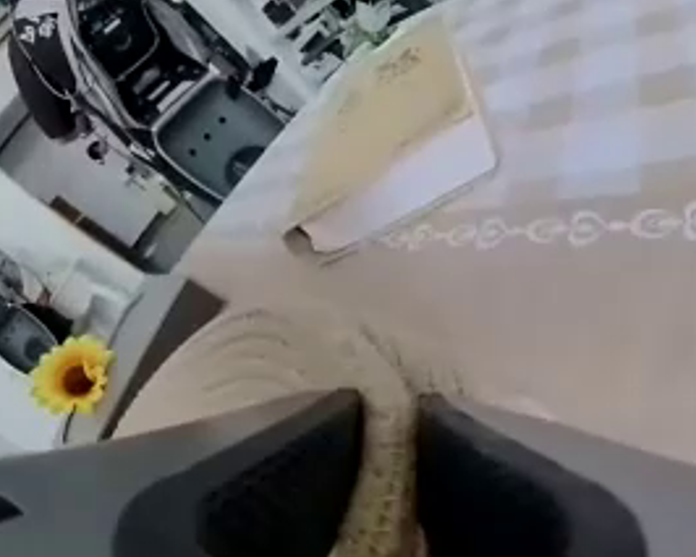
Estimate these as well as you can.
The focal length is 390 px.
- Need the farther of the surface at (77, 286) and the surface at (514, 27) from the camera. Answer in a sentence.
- Of the surface at (77, 286) and the surface at (514, 27), the camera is farther from the surface at (77, 286).
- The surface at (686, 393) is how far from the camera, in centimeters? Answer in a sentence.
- The range from the camera to the surface at (686, 393) is 10.3 cm.
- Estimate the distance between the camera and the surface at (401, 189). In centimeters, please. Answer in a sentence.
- The estimated depth of the surface at (401, 189) from the camera is 23.9 cm.
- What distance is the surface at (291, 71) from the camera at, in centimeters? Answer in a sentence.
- In camera coordinates, the surface at (291, 71) has a depth of 251.3 cm.
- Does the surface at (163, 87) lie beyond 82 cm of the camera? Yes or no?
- Yes
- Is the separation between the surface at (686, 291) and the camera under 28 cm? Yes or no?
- Yes
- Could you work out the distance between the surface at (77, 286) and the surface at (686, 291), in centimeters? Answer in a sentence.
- Between the surface at (77, 286) and the surface at (686, 291), the distance is 331.3 cm.
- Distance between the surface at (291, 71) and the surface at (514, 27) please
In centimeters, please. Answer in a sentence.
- The straight-line distance between the surface at (291, 71) and the surface at (514, 27) is 257.9 cm.
